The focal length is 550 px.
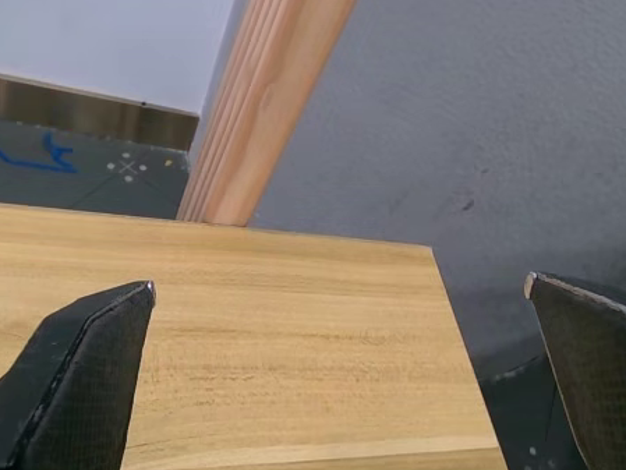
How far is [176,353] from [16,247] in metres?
0.07

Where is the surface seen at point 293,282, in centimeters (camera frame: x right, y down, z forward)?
(-0.8, 1.9, 21.8)

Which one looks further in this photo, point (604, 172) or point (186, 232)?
point (604, 172)

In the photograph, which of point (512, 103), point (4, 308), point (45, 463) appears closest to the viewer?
point (45, 463)

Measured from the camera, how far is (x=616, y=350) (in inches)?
3.14

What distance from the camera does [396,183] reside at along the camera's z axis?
65.8cm

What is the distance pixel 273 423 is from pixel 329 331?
4.4 centimetres

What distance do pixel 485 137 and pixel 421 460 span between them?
453 millimetres

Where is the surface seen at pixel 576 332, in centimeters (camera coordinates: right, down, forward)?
(4.4, 1.6, 9.1)

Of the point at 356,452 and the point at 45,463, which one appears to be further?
the point at 356,452

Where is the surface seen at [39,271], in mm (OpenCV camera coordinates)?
(-95, 13, 185)

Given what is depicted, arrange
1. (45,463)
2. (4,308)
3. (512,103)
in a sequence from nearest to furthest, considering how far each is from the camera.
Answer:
(45,463) → (4,308) → (512,103)

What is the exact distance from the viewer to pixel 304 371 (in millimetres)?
195

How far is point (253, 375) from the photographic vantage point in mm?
187

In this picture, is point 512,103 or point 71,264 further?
point 512,103

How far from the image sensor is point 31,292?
180 mm

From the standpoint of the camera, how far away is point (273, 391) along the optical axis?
187 millimetres

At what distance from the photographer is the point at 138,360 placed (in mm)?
98

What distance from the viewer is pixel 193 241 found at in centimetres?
21.4

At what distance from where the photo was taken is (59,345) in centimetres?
7.1

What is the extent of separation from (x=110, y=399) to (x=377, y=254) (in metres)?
0.17

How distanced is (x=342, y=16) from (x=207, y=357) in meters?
0.13

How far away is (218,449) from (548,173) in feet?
1.74
